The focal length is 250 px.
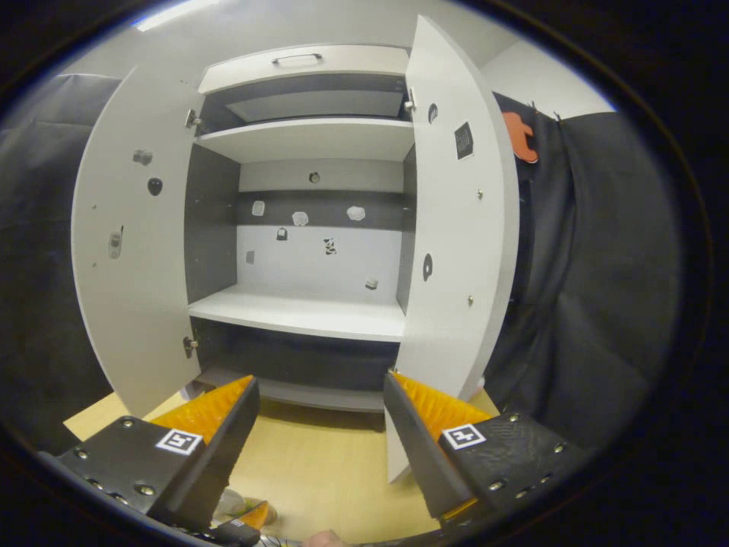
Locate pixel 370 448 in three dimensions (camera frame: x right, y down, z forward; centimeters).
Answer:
(3.6, 42.7, 40.2)

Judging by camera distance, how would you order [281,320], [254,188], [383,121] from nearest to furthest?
[383,121] < [281,320] < [254,188]

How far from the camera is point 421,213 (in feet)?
1.21

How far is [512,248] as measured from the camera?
0.491ft

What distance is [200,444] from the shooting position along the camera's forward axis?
5.2 cm

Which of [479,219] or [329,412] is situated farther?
[329,412]

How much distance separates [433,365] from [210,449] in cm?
24.9

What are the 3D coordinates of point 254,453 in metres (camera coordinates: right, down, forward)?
(-0.212, 0.447, 0.347)

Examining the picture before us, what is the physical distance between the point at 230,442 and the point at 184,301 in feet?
1.62

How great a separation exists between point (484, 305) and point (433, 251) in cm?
15.1

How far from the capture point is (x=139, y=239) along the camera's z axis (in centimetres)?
27.2

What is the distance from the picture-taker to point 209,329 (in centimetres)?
53.3

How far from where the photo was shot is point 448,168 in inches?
9.36

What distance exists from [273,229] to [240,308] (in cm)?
30.9

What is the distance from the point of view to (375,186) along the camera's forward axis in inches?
26.30

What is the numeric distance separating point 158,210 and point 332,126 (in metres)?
0.38

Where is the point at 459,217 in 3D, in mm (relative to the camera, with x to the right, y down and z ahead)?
(96, -62, 224)

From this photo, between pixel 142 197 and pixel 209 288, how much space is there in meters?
0.34

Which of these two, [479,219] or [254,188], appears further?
[254,188]

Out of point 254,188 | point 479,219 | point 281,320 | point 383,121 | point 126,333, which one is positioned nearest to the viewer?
point 479,219

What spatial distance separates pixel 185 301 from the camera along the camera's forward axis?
43.3cm

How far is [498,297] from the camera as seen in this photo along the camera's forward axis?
15.7 centimetres
